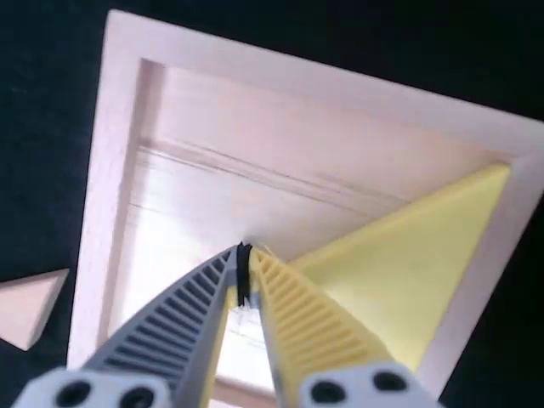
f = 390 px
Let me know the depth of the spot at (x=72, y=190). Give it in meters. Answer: Around 0.127 m.
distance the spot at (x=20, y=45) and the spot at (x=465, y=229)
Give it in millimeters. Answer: Around 143 mm.
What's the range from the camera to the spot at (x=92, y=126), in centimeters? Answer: Around 12.0 cm.
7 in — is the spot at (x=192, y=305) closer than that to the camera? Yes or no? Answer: Yes.
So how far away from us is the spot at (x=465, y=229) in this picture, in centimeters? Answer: Around 11.5 cm.
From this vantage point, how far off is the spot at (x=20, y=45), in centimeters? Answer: Around 11.5 cm.
